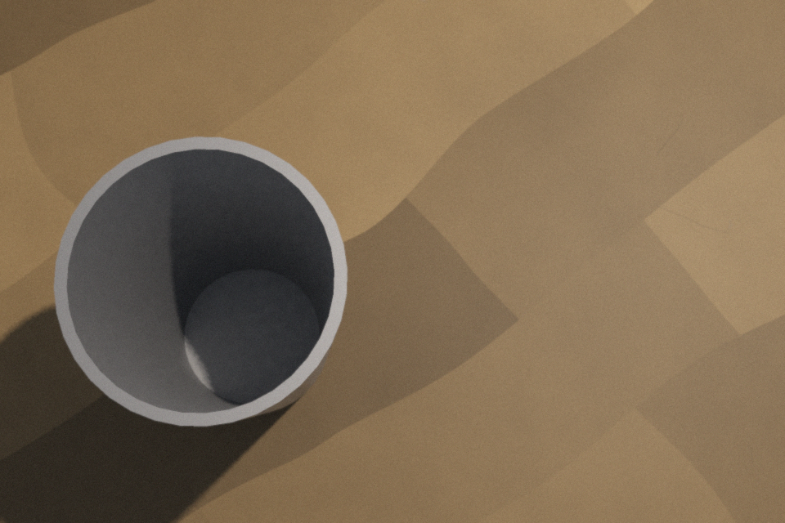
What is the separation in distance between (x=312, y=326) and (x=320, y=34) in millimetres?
96

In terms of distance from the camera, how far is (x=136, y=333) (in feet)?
1.22

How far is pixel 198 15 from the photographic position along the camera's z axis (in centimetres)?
44.8

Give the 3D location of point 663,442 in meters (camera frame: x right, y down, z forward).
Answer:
(0.083, 0.056, 0.422)

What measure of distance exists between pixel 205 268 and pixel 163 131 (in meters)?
0.06

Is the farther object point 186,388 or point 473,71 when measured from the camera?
point 473,71

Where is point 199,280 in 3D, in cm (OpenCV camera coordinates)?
(-5.9, 0.6, 41.9)

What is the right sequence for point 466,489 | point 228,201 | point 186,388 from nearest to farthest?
point 228,201, point 186,388, point 466,489

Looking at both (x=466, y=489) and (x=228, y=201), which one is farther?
(x=466, y=489)

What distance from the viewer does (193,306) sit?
42.7 centimetres

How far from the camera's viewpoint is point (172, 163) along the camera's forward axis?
0.33 m

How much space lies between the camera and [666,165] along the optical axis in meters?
0.44

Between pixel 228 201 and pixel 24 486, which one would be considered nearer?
pixel 228 201

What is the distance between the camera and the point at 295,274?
41.5 cm

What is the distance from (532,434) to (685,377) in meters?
0.05

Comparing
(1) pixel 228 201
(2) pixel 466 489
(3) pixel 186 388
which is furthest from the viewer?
(2) pixel 466 489

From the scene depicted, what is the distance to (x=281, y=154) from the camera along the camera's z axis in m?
0.44

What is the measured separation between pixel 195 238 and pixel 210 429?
7.0cm

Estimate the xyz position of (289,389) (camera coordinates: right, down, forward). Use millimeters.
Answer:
(-24, 29, 315)

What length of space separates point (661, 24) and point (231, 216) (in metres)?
0.16

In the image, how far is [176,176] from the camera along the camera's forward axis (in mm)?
340

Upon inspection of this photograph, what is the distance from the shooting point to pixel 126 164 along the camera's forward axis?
0.33 m

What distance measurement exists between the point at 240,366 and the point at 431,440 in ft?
0.21
